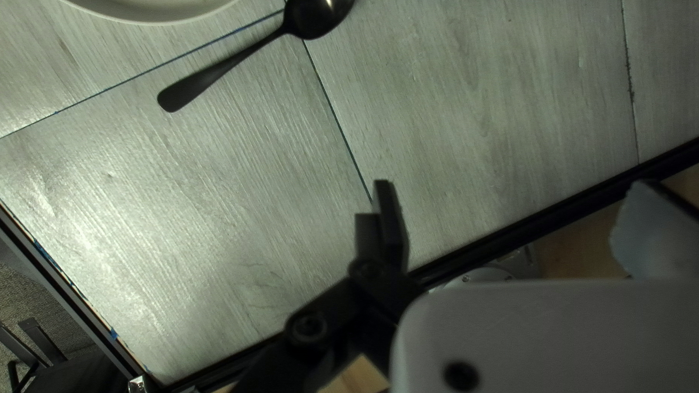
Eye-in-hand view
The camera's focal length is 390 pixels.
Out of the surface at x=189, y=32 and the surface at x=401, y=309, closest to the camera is the surface at x=401, y=309.
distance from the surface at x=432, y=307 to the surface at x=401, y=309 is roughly 1.6 cm
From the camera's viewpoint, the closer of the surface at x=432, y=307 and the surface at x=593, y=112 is the surface at x=432, y=307.
